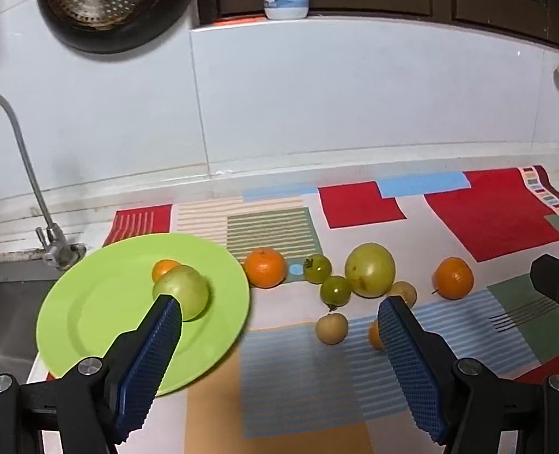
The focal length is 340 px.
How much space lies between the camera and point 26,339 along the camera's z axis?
29.6 centimetres

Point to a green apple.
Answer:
[182,292]

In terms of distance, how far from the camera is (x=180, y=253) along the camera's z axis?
0.36m

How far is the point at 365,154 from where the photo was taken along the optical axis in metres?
0.47

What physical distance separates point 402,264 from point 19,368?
0.44 m

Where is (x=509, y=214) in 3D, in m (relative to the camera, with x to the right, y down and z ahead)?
(0.330, -0.014, 0.398)

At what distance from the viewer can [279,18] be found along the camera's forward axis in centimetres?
37.5

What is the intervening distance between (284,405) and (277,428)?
20 mm

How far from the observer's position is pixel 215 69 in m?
0.39

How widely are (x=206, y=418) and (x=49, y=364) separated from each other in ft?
0.48

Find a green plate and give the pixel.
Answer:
(92, 322)

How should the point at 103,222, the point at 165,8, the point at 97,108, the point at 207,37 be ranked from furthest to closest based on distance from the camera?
the point at 103,222, the point at 97,108, the point at 207,37, the point at 165,8

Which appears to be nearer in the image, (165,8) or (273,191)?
(165,8)

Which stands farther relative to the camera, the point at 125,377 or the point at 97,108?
the point at 97,108

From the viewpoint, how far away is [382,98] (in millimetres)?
433

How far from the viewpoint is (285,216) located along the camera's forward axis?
43.2 centimetres

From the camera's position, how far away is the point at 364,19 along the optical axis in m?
0.38

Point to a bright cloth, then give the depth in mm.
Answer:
(283, 453), 190 mm

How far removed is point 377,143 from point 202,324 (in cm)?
35.2

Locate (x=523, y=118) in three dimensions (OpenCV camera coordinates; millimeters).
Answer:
(447, -192, 468)
